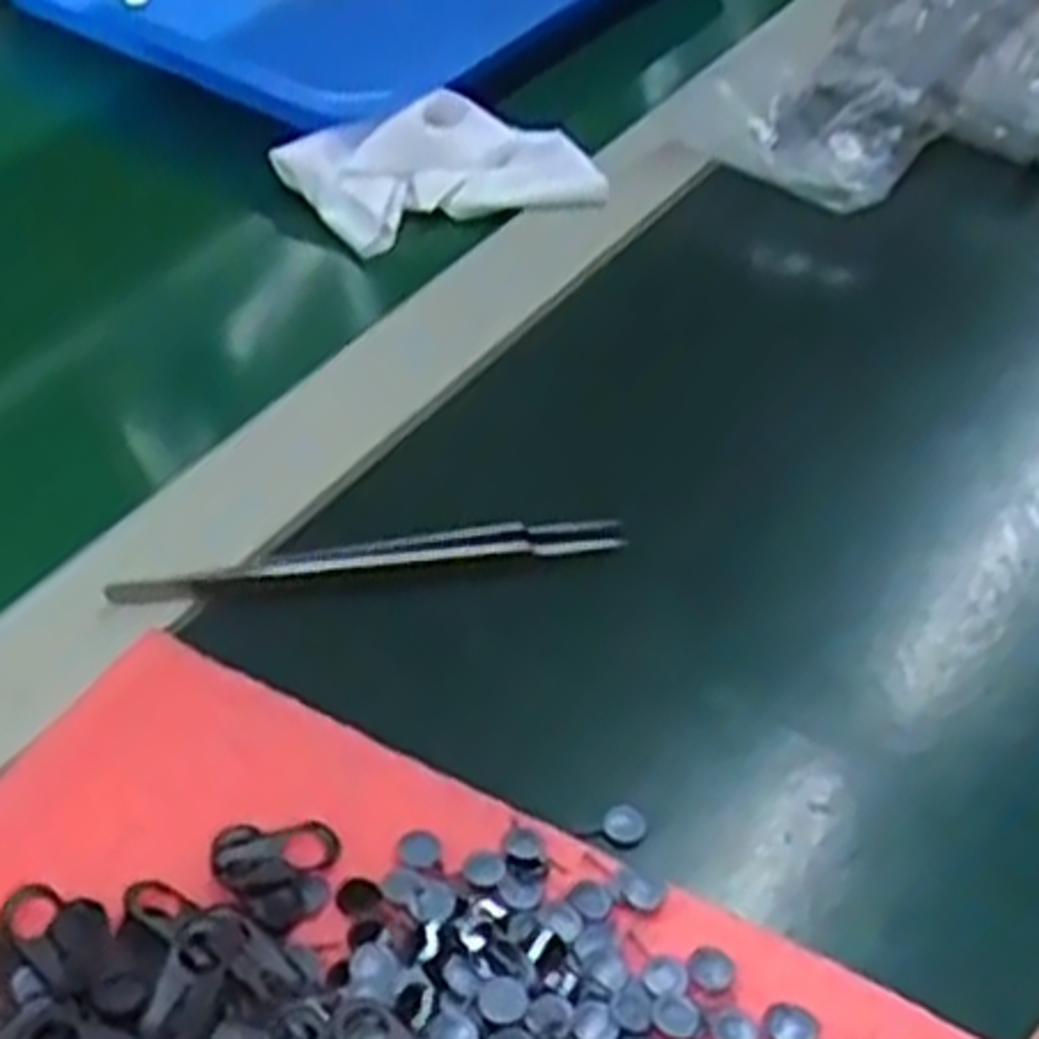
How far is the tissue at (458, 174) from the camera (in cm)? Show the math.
Edges: (270, 151), (607, 196)
Real span parallel to the image plane ≈ 13.8 cm
Apparent span = √((607 - 270)² + (196 - 151)²) = 340 px
Focal length ≈ 1480 px
Depth = focal length · real span / apparent span = 1480 · 13.8 / 340 = 60.1 cm
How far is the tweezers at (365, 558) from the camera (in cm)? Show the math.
Edges: (103, 588), (623, 531)
Real span parallel to the image plane ≈ 15.6 cm
Apparent span = √((623 - 103)² + (588 - 531)²) = 523 px
Depth = focal length · real span / apparent span = 1480 · 15.6 / 523 = 44.1 cm
